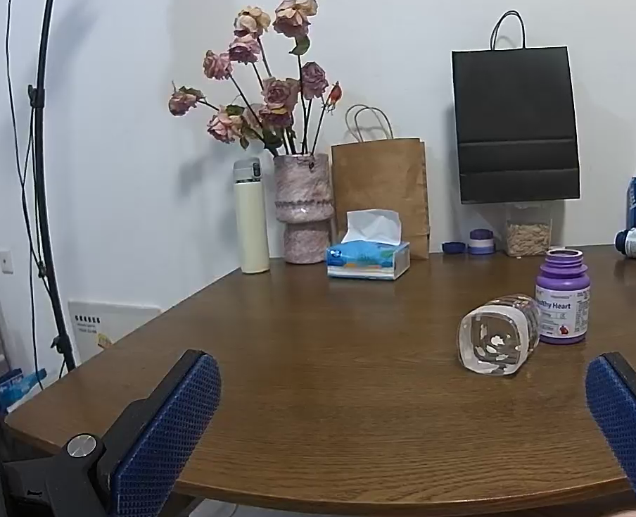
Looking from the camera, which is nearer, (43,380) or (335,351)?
(335,351)

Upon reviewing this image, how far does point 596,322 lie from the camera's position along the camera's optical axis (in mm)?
461

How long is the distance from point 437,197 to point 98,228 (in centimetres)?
101.9

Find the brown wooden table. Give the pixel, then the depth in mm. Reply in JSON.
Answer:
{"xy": [335, 379], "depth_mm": 425}

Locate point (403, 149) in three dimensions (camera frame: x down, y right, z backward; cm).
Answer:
(-24.0, 18.5, -92.3)

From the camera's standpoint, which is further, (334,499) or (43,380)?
(43,380)

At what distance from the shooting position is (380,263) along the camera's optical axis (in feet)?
2.528

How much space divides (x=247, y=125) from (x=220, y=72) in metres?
0.134

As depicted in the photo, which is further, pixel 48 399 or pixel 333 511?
pixel 48 399

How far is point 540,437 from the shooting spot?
275mm

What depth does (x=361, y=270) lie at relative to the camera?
2.587ft

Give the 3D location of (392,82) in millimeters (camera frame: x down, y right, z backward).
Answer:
(-410, 166, -946)

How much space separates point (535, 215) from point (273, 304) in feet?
1.909

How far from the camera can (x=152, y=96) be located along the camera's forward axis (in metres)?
1.111

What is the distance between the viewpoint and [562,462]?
0.241 m

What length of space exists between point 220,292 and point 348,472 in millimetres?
545

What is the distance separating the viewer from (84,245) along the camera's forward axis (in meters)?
1.277

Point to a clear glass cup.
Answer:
(498,344)

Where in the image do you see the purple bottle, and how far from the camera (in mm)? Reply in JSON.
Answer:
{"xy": [563, 296], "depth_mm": 407}

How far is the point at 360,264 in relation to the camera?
2.582ft
